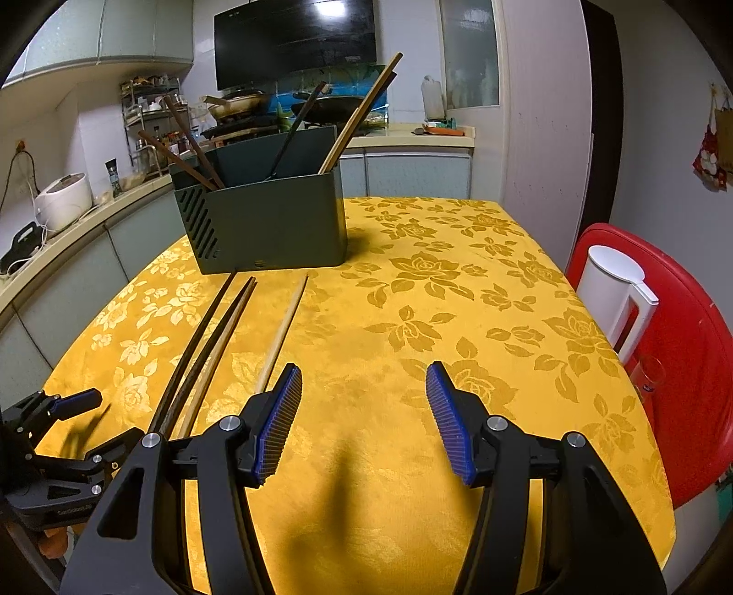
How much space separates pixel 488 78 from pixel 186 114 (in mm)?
1586

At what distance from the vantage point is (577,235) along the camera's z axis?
728 mm

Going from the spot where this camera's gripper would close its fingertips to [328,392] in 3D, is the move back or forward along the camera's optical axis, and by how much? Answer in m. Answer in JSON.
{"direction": "forward", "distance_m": 0.064}

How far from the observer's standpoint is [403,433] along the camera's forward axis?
0.164m

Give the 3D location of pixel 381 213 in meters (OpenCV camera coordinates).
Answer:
(0.031, -0.154, 0.485)

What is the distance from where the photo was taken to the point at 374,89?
0.219 m

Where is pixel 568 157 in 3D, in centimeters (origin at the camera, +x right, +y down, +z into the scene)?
(60.0, -42.1, 58.4)

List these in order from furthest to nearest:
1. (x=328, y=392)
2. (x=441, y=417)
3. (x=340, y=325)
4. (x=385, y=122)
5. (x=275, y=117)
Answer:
1. (x=385, y=122)
2. (x=275, y=117)
3. (x=340, y=325)
4. (x=328, y=392)
5. (x=441, y=417)

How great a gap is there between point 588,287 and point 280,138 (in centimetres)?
55.8

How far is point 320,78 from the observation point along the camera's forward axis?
112.9cm

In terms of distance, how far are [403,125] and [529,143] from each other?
0.880 metres

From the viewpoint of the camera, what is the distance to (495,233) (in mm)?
396

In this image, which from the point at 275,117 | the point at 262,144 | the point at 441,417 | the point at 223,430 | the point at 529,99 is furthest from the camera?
the point at 275,117

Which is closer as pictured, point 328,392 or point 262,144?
point 328,392

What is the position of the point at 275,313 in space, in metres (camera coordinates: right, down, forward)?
(-0.089, 0.013, 0.273)

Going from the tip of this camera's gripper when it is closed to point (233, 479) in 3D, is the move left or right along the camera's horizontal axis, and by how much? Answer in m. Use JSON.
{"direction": "left", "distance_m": 0.033}

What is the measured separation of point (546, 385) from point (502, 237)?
0.893ft

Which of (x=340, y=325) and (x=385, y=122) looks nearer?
(x=340, y=325)

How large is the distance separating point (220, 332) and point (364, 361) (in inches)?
5.71

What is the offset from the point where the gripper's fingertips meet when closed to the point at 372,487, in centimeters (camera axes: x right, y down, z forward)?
(0.4, 7.0, 0.6)

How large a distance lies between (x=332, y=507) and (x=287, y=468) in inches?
1.47

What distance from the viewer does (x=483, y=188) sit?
81.8 centimetres

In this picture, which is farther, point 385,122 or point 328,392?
point 385,122

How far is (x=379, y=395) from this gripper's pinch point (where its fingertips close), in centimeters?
6.8

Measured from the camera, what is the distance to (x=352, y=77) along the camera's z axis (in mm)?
1125

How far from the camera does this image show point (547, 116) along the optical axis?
528 mm

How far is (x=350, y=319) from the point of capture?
258mm
